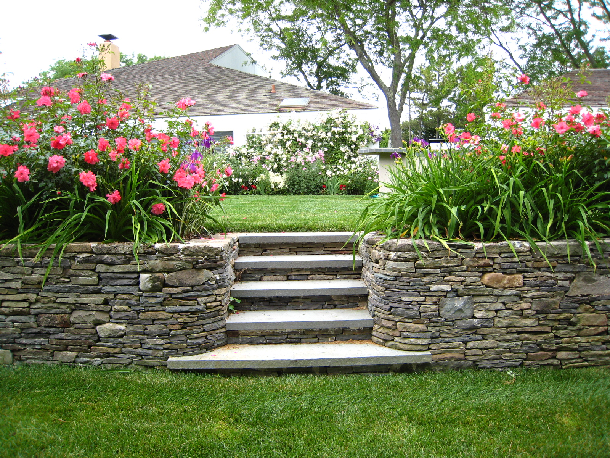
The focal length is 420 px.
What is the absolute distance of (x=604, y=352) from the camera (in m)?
3.08

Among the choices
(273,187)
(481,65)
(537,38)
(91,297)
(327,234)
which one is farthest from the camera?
(537,38)

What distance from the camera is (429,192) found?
3309mm

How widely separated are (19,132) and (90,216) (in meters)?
0.92

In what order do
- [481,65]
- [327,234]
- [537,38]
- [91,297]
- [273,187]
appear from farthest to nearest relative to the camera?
[537,38]
[481,65]
[273,187]
[327,234]
[91,297]

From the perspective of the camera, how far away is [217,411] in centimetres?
246

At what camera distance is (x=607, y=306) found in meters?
3.04

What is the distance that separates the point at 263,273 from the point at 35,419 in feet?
6.43

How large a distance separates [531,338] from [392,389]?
1160 millimetres

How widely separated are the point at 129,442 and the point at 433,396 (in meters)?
1.79

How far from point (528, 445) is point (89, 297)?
291cm

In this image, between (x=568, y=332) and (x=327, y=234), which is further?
(x=327, y=234)

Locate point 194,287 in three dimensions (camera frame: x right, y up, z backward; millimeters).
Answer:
(-802, -428, -3025)

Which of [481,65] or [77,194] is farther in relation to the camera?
[481,65]

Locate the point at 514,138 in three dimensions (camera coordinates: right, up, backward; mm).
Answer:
(1857, 801, -3686)

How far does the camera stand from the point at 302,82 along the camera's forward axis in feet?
82.3

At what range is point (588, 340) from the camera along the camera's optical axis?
10.1ft

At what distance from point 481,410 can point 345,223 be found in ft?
7.62

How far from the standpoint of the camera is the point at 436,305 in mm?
3027

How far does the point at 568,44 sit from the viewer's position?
71.4ft

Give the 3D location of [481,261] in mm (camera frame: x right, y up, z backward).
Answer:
(1273, -235, -3002)

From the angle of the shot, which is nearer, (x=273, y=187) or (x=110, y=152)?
(x=110, y=152)

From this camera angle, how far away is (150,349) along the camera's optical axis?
3.02m
